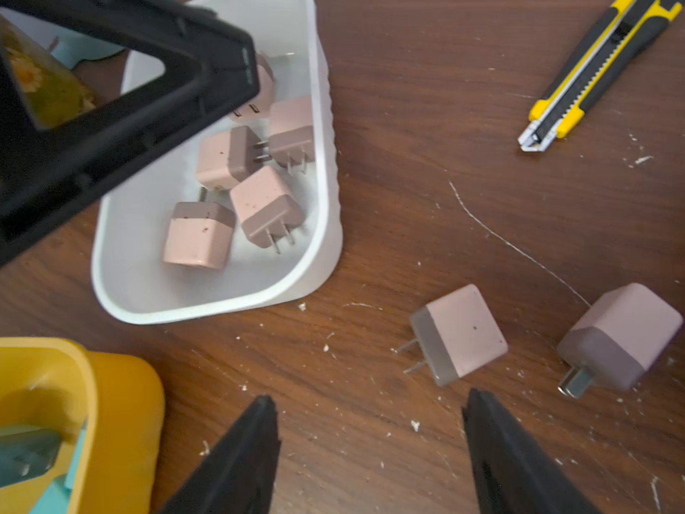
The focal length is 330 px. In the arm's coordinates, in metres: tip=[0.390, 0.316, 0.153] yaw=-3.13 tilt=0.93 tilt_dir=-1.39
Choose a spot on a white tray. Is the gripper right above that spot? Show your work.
White tray: pixel (324, 216)
Where the gripper would land: (408, 404)
Gap right in the picture ≈ -0.037 m
Gap up in the picture ≈ 0.094 m
Picture right, in the arm's axes = (cos(yaw), sin(yaw)) = (cos(-3.13), sin(-3.13)) = (-1.000, -0.012)
Picture up, in the arm's axes = (-sin(yaw), cos(yaw)) = (0.012, -1.000)
Move = gap right * picture right + gap up * picture up = -0.037 * (-1.000, -0.012) + 0.094 * (0.012, -1.000) = (0.038, -0.094) m
Target = tip + move = (0.390, 0.316) + (0.038, -0.094) = (0.428, 0.222) m
Length of the move = sqrt(0.038^2 + (-0.094)^2) = 0.101 m
Lined up (within 0.02 m)? 0.101 >= 0.02, so no
